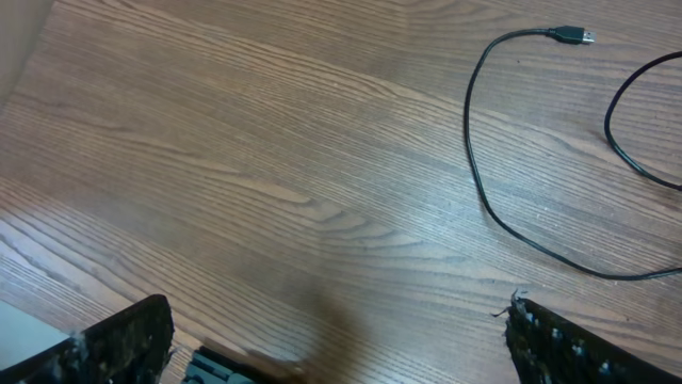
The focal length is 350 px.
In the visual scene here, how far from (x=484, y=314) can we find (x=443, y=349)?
57mm

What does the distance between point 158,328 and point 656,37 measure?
0.526m

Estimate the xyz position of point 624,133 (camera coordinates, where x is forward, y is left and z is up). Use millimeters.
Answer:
(366, -302, 63)

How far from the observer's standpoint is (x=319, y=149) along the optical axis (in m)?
0.411

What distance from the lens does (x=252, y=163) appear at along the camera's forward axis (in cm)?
42.0

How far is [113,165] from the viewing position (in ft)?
1.463

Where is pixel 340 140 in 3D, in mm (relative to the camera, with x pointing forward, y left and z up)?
(409, 2, 62)

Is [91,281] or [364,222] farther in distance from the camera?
[91,281]

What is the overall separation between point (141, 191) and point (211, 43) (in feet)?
0.692

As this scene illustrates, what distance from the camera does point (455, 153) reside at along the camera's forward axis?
1.275 ft

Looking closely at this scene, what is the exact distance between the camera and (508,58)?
393 mm

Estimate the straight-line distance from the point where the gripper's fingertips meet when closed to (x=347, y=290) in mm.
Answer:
300

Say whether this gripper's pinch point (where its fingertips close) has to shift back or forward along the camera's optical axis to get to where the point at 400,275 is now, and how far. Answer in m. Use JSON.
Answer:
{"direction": "forward", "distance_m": 0.285}

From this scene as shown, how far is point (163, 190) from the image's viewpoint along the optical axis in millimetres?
432

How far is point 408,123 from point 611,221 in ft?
0.774

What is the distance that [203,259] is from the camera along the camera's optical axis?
41.3 centimetres

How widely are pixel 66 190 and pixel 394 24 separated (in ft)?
1.550

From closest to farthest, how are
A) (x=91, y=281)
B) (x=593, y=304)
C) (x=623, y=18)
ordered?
(x=593, y=304), (x=623, y=18), (x=91, y=281)

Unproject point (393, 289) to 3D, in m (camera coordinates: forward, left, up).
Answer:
(0.380, -0.056, -0.106)

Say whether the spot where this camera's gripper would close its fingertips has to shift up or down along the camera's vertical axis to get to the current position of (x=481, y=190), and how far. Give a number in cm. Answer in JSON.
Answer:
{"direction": "up", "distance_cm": 3.6}

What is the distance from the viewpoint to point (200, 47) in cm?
45.0

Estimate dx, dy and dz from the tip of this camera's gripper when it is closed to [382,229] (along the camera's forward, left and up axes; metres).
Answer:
(0.294, -0.045, -0.008)

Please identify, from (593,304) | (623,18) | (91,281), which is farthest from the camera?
(91,281)

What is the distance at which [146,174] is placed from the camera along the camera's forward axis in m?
0.438

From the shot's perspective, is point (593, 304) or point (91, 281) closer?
point (593, 304)

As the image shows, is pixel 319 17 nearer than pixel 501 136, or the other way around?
pixel 501 136

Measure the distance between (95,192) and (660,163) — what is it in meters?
0.659
